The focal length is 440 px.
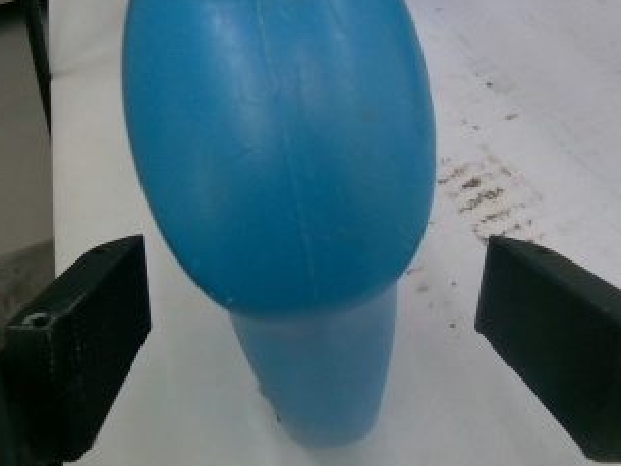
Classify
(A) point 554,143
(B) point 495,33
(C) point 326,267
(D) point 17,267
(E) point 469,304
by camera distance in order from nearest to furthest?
(C) point 326,267, (E) point 469,304, (A) point 554,143, (B) point 495,33, (D) point 17,267

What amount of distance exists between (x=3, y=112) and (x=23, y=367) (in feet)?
5.446

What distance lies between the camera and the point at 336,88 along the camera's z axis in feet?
0.252

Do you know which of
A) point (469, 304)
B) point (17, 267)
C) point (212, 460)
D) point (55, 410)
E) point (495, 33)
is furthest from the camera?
point (17, 267)

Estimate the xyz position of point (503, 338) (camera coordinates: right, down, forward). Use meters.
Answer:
(0.040, 0.022, 0.096)

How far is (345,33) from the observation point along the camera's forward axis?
0.077 meters

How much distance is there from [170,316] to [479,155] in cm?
19.5

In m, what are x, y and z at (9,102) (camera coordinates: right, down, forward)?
(-1.000, -0.434, 1.381)

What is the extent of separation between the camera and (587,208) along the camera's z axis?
240 mm

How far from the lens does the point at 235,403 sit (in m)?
0.196

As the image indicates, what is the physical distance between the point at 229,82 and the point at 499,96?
0.261 metres

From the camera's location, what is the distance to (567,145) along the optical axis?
265 millimetres

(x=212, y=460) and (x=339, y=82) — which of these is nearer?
(x=339, y=82)

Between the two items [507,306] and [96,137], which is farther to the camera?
[96,137]

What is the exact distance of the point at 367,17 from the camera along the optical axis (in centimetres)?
7.8

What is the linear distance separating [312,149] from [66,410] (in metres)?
0.058

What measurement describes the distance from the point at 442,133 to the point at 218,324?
176mm

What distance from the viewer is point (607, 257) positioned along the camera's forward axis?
22.3 centimetres

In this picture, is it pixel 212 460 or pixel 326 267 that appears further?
pixel 212 460

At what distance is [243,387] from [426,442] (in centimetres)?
8.0

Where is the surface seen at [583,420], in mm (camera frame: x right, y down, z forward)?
(45, 31, 76)

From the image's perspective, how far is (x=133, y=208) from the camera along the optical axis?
265 mm

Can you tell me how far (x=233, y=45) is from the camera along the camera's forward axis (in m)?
0.075
